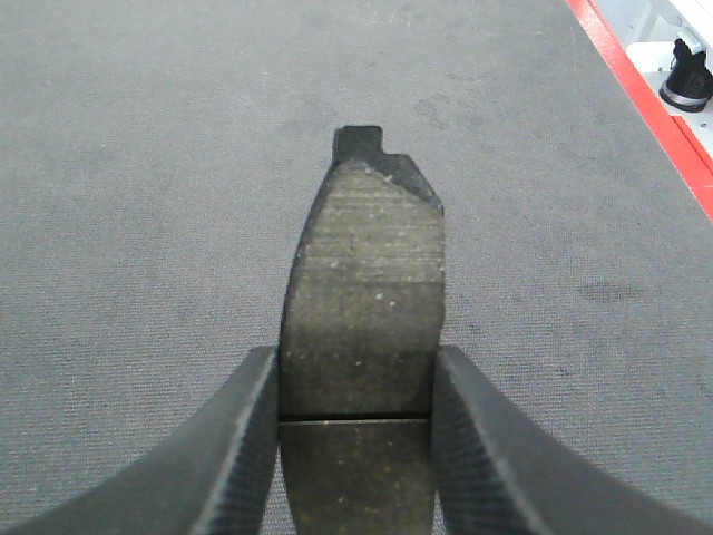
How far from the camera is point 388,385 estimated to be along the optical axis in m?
0.11

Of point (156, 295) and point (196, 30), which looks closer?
point (156, 295)

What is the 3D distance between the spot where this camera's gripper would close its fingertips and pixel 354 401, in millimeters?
6

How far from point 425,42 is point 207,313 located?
0.37 m

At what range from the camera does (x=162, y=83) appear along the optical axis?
51.2 cm

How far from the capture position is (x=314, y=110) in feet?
1.60

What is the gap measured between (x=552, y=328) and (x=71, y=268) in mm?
317

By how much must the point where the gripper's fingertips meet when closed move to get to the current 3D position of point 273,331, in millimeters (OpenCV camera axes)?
(-52, 21, 222)

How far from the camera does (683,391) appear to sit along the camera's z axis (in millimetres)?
323

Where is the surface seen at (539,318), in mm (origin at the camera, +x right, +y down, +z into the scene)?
(117, 44, 353)

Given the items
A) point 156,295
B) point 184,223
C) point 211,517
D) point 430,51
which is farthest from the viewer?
point 430,51

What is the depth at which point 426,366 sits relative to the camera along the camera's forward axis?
113 mm

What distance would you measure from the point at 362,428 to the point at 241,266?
272mm

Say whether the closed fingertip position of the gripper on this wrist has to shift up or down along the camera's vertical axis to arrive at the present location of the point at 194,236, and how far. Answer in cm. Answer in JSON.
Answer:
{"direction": "up", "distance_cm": 3.9}

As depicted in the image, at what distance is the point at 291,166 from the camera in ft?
1.45

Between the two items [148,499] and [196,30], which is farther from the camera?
[196,30]

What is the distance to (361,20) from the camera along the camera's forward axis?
0.59 metres

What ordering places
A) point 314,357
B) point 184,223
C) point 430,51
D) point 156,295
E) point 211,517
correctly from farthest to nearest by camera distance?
1. point 430,51
2. point 184,223
3. point 156,295
4. point 314,357
5. point 211,517

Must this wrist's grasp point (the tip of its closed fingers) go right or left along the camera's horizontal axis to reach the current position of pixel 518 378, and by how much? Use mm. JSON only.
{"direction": "right", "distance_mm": 95}

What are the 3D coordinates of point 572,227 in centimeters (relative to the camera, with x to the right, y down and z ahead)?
(15.7, -1.6, 40.4)

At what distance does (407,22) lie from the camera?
1.949 feet

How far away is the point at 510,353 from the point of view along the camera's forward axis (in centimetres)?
33.7

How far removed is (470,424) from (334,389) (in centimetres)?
3.5

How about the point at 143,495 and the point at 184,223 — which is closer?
the point at 143,495

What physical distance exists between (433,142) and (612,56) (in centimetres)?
24.0

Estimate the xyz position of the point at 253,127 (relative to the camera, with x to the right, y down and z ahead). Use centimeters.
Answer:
(-8.8, -10.4, 47.2)
